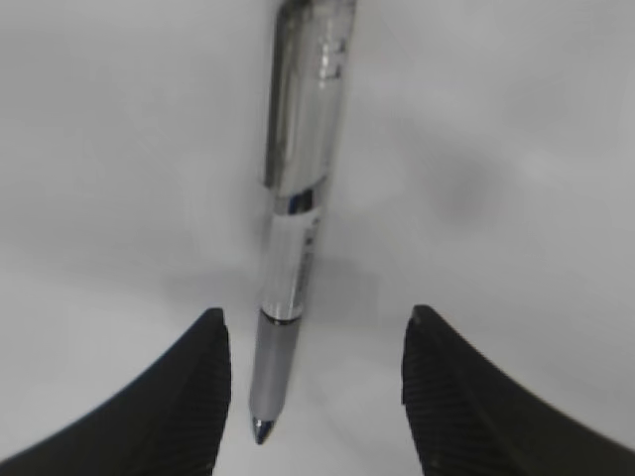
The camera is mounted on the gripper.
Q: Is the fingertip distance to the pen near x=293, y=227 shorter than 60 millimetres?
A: Yes
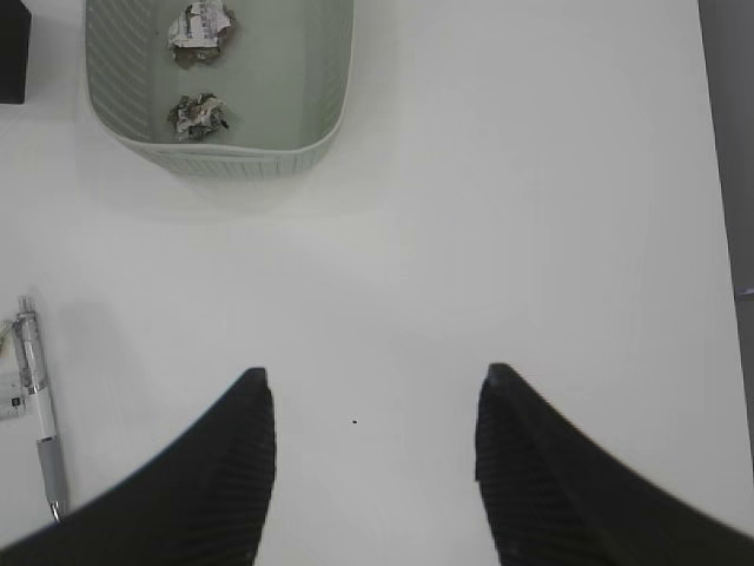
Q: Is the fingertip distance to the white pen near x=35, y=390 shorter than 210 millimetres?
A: No
